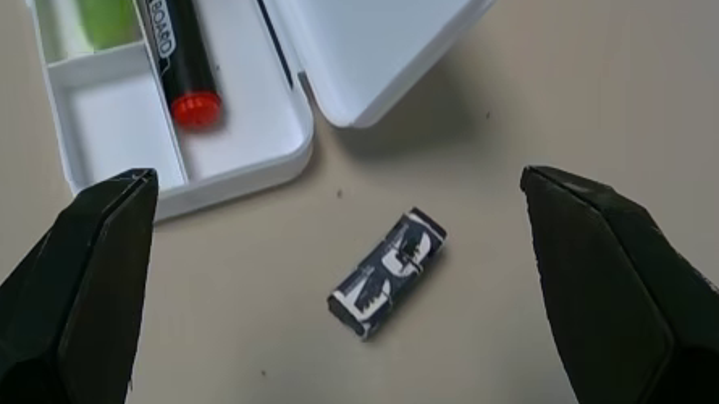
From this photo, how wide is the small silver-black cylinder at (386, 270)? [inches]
0.6 in, roughly.
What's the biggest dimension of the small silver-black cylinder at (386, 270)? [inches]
I'd put the small silver-black cylinder at (386, 270) at 1.7 in.
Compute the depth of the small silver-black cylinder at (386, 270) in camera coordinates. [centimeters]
I'd say 20.1 cm.
